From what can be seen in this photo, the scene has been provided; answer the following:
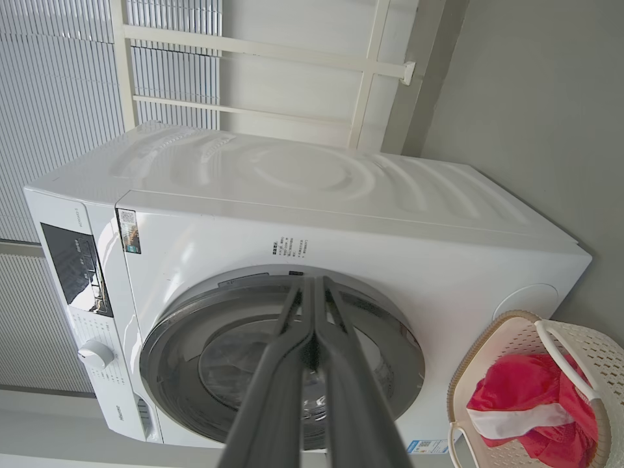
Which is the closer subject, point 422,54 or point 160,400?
point 160,400

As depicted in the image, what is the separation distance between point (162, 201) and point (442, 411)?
61.9 cm

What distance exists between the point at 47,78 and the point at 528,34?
174.6 centimetres

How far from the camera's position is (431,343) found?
20.20 inches

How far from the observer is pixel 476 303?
48.6 cm

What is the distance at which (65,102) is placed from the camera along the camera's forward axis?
4.503 feet

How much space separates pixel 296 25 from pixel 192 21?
37.2 cm

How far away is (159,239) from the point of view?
0.419 m

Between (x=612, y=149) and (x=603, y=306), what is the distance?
0.812ft

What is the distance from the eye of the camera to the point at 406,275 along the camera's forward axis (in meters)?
0.459

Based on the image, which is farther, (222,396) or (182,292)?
(222,396)

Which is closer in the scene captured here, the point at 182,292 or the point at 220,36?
the point at 182,292

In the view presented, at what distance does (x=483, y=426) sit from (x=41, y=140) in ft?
6.279

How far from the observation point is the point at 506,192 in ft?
2.270

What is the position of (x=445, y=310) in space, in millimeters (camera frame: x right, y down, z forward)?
(207, 119, 487)

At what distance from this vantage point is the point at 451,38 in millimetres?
1062

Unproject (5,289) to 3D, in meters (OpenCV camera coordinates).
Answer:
(-1.709, 0.306, 1.668)

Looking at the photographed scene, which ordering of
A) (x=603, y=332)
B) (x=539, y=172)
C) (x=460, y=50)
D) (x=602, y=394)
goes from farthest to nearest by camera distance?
1. (x=460, y=50)
2. (x=539, y=172)
3. (x=603, y=332)
4. (x=602, y=394)

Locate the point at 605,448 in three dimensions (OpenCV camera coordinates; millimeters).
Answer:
(315, 229, 313)

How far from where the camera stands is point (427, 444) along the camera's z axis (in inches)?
25.15

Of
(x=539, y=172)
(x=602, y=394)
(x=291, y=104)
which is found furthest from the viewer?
(x=291, y=104)

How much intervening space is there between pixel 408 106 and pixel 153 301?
109.9 cm

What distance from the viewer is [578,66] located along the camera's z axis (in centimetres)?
59.1
